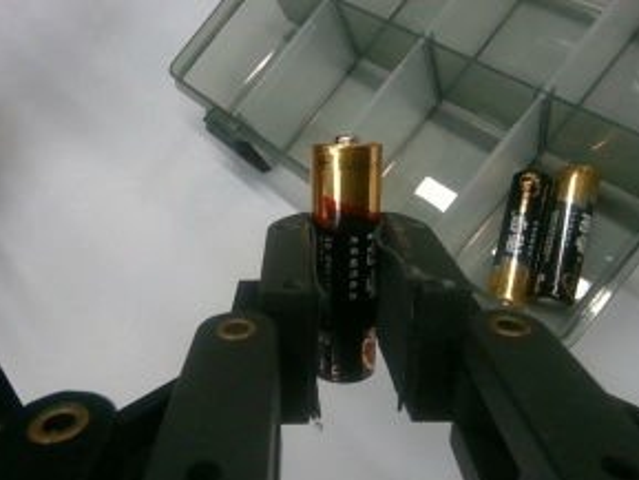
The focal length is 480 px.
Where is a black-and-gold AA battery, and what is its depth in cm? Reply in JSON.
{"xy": [578, 178], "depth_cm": 16.6}
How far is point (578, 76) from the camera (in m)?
0.17
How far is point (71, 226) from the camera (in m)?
0.28
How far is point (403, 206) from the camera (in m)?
0.20
